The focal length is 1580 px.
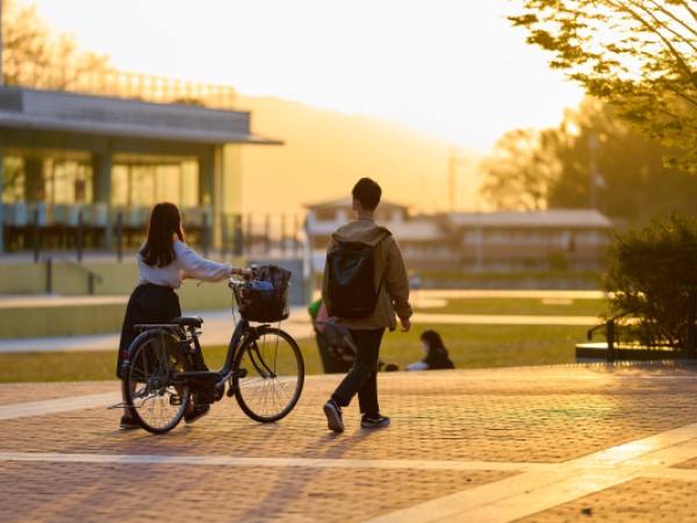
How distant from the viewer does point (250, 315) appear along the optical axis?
456 inches

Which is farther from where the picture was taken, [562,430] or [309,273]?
[309,273]

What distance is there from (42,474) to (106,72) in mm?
41350

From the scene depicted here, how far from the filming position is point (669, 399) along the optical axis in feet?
44.8

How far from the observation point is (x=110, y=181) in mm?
50000

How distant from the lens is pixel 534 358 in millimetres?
29219

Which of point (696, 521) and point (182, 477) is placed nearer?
point (696, 521)

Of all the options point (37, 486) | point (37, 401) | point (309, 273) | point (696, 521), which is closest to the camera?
point (696, 521)

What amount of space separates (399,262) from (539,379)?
5.32 m

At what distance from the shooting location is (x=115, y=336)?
3369 centimetres

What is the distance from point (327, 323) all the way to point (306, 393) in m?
5.30

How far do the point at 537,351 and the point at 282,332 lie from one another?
1970 centimetres

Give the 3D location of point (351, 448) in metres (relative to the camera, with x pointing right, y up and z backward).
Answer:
(0.02, -1.26, -10.69)

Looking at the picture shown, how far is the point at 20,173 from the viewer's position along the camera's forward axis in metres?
48.0

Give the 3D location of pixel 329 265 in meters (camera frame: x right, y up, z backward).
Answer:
(-0.14, -0.03, -11.42)

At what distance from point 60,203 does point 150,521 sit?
40.0m

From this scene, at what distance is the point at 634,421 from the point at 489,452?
6.57 ft

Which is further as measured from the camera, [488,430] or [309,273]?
[309,273]

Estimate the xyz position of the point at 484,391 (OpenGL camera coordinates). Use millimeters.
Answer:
(1283, -1218, -14859)

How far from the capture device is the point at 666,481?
29.7ft

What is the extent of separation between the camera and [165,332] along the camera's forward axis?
1159 centimetres

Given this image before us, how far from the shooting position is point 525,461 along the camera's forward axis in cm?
988

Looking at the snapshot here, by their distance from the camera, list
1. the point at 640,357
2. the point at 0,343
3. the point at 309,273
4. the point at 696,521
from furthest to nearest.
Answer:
the point at 309,273 > the point at 0,343 > the point at 640,357 > the point at 696,521
